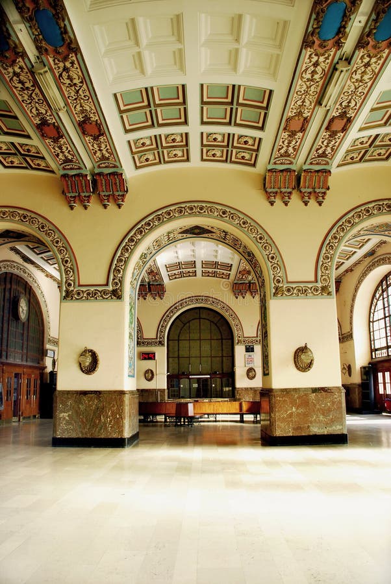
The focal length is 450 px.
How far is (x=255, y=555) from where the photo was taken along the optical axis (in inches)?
127

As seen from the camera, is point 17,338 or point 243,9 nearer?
point 243,9

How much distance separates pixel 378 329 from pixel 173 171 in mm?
10163

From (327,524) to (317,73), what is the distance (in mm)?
5577

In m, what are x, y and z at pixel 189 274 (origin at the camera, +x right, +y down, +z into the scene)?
(-0.23, -0.65, 17.20)

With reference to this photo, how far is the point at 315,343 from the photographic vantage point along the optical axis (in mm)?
8711

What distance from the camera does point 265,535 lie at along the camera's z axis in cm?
365

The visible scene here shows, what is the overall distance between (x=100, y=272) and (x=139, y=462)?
12.4 ft

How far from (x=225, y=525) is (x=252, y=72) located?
18.9 feet

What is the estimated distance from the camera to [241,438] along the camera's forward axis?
9.77 metres

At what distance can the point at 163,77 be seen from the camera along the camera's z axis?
6535mm

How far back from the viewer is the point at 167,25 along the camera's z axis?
5676mm

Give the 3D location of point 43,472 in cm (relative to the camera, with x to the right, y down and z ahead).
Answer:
(-206, 246, 614)

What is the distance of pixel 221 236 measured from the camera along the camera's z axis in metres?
9.92

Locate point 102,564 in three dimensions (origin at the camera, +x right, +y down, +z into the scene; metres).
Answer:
(-0.63, 1.85, 3.06)

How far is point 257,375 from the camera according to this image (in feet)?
56.6

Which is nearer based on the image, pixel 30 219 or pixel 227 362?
pixel 30 219

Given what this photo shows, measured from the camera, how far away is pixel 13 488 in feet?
17.2

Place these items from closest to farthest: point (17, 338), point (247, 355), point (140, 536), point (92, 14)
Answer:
point (140, 536) < point (92, 14) < point (17, 338) < point (247, 355)

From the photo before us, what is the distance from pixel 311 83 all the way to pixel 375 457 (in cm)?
574

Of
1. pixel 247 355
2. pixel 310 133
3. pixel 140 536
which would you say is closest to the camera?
pixel 140 536

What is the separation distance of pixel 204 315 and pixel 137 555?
15.2 m

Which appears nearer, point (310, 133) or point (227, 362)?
point (310, 133)
